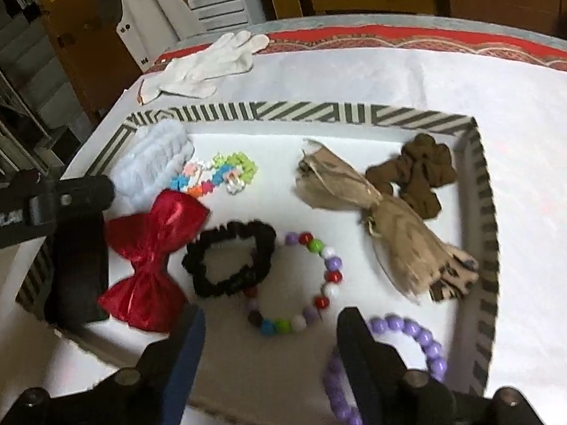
[request] If I poke the right side of the black scrunchie @ column 254, row 272, as seen in the image, does it move closer to the red bow @ column 148, row 301?
[reply] yes
[request] Moving the red bow @ column 148, row 301 only sideways to close the gap with the black scrunchie @ column 254, row 272, does it go left or right?
[reply] right
